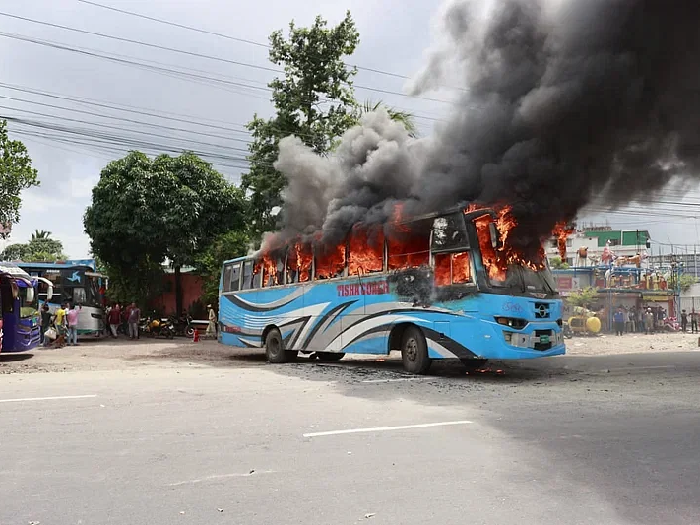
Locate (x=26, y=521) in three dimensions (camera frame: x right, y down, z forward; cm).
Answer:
(-204, 163, 381)

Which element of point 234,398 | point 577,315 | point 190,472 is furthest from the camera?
point 577,315

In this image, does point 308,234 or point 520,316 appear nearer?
point 520,316

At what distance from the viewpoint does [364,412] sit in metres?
7.70

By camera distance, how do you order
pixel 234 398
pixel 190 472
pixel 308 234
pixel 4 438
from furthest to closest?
pixel 308 234, pixel 234 398, pixel 4 438, pixel 190 472

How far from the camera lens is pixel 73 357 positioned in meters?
17.3

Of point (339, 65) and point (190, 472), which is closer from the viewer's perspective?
point (190, 472)

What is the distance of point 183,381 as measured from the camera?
10968 millimetres

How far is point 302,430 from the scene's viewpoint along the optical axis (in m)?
6.51

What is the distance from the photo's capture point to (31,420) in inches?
277

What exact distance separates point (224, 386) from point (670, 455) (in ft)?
22.7

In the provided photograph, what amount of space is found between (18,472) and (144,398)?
3.91 meters

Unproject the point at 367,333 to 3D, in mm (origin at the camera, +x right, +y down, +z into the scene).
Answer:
(363, 1448, 12351)

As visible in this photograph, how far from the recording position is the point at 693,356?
681 inches

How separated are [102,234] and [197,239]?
390cm

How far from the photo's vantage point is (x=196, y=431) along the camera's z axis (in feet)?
21.2

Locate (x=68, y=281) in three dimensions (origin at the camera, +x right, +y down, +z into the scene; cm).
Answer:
(-1123, 75, 2414)

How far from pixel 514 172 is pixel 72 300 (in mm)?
19480

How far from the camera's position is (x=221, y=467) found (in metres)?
5.06

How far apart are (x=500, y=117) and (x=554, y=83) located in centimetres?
115

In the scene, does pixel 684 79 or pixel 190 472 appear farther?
pixel 684 79

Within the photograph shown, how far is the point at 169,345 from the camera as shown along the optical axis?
22.2 meters

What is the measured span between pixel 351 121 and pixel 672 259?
3584 cm
